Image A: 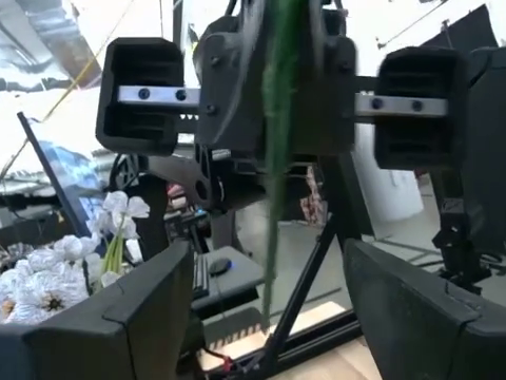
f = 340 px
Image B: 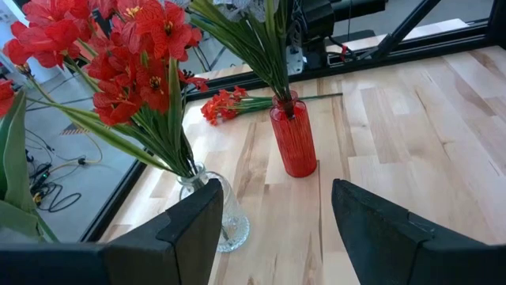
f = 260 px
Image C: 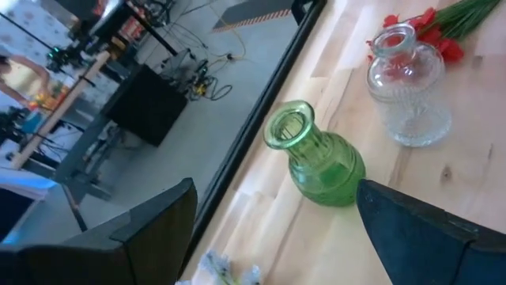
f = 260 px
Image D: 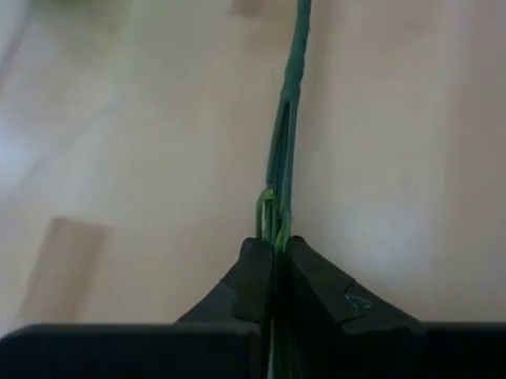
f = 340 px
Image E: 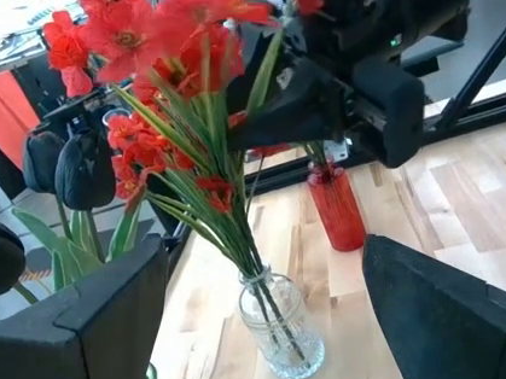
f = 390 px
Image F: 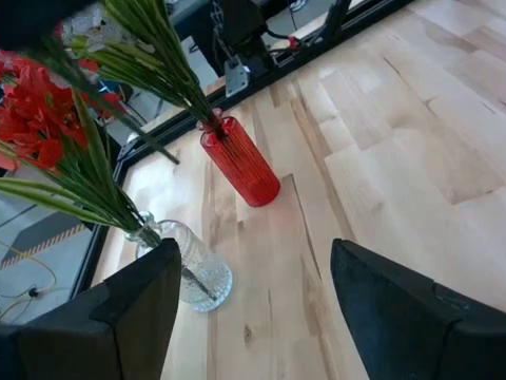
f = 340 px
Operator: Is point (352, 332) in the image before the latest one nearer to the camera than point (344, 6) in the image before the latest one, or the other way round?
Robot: point (344, 6) in the image before the latest one
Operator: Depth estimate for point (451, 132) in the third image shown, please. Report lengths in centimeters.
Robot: 26.5
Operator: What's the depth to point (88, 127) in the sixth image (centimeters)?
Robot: 23.1
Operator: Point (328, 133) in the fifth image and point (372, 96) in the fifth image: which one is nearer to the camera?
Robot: point (372, 96) in the fifth image
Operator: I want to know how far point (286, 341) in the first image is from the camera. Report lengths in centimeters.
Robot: 66.0
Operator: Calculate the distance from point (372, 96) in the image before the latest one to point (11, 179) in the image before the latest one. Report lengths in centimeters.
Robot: 620.9
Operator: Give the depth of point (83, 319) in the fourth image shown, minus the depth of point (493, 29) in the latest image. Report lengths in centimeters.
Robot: -33.5
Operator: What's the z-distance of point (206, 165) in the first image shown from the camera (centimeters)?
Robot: 29.3
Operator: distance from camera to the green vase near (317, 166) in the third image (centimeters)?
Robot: 24.3
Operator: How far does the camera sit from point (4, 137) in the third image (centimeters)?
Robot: 233.4
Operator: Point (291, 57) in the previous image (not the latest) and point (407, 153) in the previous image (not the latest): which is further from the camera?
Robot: point (291, 57) in the previous image (not the latest)
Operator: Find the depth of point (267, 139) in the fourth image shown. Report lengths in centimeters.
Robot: 12.5
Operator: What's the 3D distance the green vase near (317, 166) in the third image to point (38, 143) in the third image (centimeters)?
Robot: 276.1
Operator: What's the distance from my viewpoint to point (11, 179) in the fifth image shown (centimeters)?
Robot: 534.6
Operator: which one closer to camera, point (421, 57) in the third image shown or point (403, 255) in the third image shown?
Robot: point (403, 255) in the third image shown
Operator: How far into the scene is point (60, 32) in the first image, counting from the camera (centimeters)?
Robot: 291.4
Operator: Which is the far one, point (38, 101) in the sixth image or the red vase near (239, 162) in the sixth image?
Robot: red vase near (239, 162) in the sixth image
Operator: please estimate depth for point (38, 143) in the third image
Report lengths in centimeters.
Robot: 220.3
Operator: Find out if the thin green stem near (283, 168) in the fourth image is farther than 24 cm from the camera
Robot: No
